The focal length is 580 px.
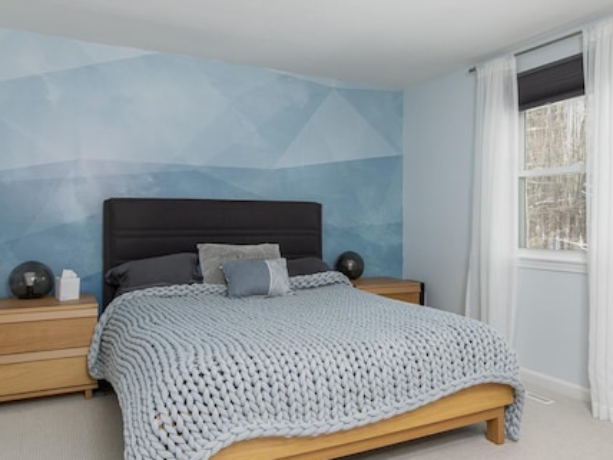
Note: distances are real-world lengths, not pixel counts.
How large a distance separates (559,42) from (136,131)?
10.2 feet

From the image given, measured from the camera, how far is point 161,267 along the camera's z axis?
13.5 ft

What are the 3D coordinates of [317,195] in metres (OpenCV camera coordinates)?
(0.10, -0.30, 5.15)

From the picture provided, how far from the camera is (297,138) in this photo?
5062 millimetres

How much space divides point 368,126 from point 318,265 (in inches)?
62.2

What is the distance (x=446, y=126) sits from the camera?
4918 mm

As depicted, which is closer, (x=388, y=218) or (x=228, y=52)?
(x=228, y=52)

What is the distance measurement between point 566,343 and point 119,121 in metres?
3.57

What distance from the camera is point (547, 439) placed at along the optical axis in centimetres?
291

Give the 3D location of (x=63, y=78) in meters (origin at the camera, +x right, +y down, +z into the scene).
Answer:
(-1.71, -1.08, 4.30)

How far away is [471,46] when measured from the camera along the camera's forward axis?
412 cm

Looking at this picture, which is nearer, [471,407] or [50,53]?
[471,407]

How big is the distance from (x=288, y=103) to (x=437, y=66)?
1.29m

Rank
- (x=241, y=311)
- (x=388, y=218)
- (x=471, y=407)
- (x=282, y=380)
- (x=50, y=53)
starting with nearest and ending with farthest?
(x=282, y=380), (x=471, y=407), (x=241, y=311), (x=50, y=53), (x=388, y=218)

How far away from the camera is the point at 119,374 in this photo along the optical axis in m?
2.74

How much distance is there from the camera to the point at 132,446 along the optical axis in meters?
2.18

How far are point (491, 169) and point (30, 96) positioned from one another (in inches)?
130

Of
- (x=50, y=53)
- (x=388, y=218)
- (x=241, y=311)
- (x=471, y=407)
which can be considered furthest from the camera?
(x=388, y=218)

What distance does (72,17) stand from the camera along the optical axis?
3849 millimetres

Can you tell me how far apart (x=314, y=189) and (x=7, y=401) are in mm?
2771

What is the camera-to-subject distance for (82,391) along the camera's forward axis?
400cm

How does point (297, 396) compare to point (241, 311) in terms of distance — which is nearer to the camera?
point (297, 396)

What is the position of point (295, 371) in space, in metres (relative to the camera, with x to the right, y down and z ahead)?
(-0.04, 0.58, 2.36)
